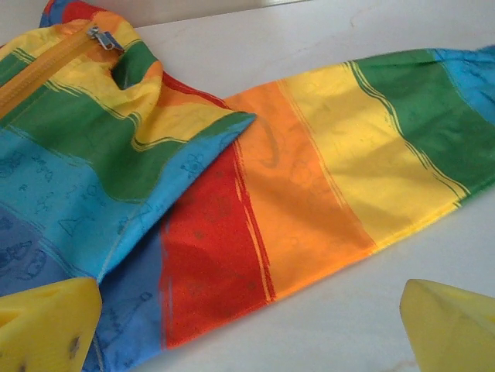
### Does the sleeve at pixel (x=325, y=186) lie on the left-hand or right-hand side of the gripper?
Right.

### In the approach direction, what's the distance between the fingertips and the sleeve at pixel (x=325, y=186)? Use mm. Roughly is fine.
Roughly 102 mm.

